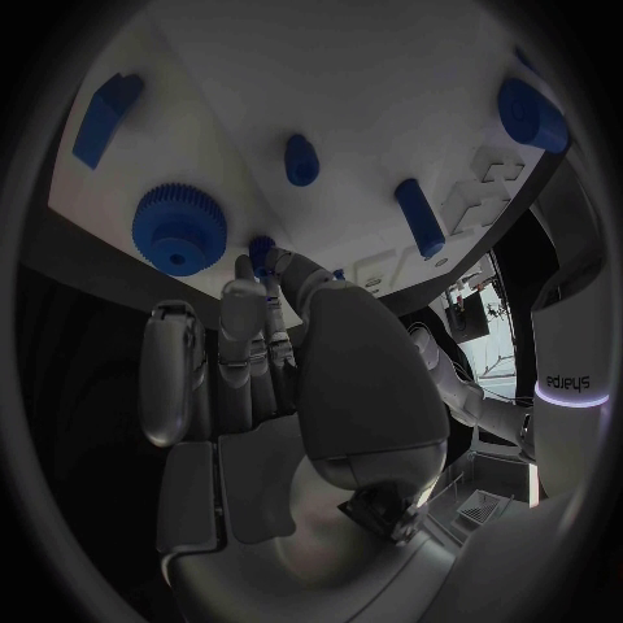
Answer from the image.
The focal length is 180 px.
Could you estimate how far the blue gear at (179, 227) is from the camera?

About 3.0 in.

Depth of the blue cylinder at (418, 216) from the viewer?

About 3.2 in.

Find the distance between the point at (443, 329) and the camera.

About 53.8 in.

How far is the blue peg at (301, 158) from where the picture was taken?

About 2.1 in.

